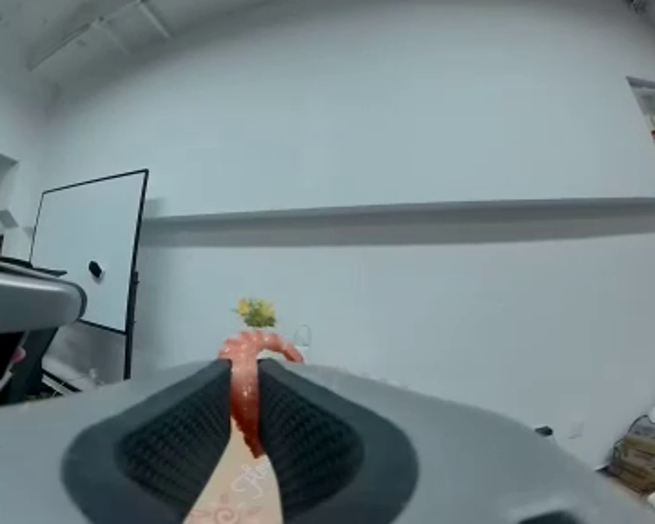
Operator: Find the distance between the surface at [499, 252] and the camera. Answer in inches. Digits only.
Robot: 49.3
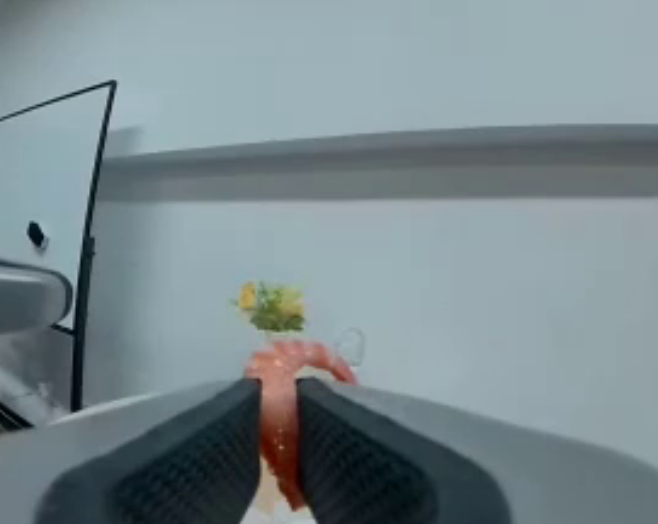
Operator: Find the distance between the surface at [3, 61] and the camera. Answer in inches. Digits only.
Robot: 66.2
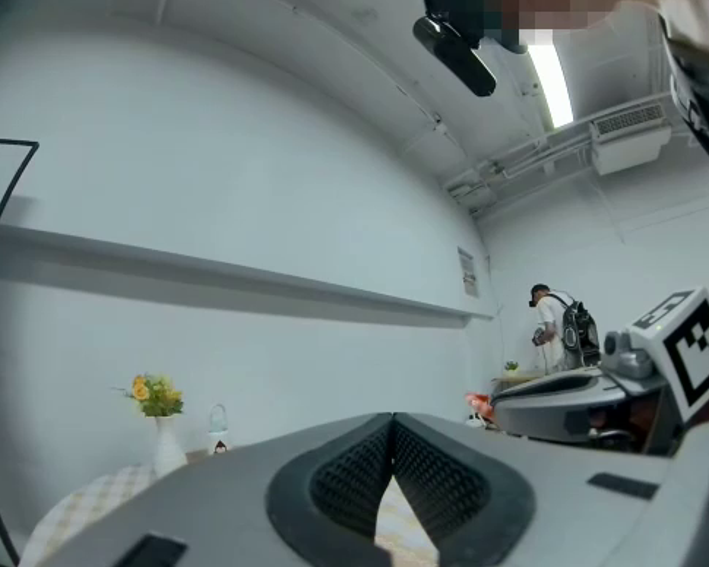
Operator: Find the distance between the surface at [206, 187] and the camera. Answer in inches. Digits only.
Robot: 33.0
